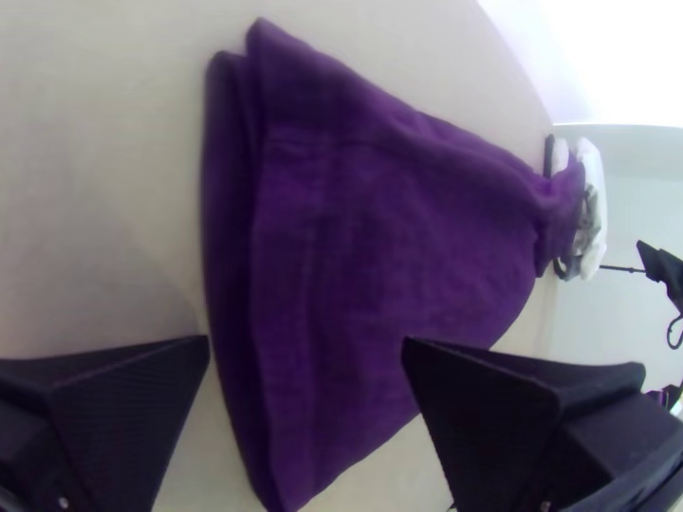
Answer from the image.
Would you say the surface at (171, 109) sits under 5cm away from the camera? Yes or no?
no
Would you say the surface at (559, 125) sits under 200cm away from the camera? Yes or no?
yes
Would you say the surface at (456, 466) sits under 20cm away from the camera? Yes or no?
yes
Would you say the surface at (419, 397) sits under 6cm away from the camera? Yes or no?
no
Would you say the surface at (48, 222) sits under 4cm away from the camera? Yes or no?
no
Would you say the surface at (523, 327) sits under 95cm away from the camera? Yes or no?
yes
